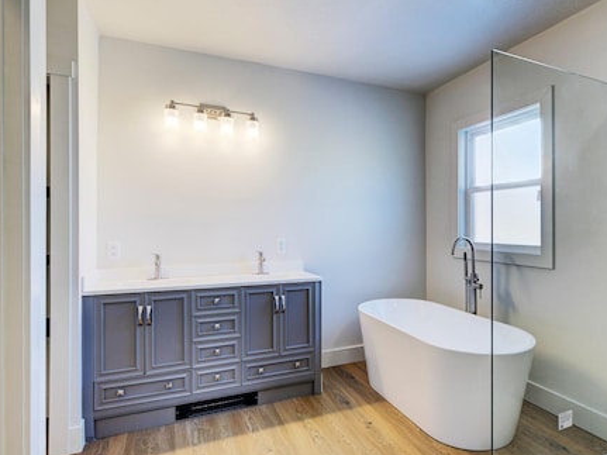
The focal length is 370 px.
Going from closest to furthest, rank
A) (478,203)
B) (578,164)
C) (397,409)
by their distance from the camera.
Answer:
(578,164), (397,409), (478,203)

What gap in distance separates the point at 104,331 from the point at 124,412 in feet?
1.67

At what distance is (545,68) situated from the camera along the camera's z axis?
1.99 metres

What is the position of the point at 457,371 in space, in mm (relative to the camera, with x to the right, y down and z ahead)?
(860, 799, 1952)

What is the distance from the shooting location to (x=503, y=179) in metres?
2.06

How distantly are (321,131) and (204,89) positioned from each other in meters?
0.98

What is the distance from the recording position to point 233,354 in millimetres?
2542

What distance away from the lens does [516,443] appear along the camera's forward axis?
1.86 metres

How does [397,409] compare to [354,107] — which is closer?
[397,409]

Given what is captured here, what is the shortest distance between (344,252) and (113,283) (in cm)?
179

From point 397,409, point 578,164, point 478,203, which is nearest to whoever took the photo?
point 578,164

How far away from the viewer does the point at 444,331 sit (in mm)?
2819

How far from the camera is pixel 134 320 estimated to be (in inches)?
92.3

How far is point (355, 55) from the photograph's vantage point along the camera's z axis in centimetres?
288

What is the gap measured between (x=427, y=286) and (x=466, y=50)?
83.1 inches

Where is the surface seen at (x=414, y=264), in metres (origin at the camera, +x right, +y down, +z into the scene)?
(1.12, 0.37, 3.58)

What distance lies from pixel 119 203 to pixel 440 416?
2.53m

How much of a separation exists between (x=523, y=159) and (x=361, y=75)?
1.65 metres

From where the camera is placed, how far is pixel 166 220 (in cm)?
288

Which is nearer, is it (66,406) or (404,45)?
(66,406)

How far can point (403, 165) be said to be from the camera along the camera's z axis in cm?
357

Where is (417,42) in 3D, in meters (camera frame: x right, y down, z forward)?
(0.83, -1.31, 2.64)

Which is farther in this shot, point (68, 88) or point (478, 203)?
point (478, 203)
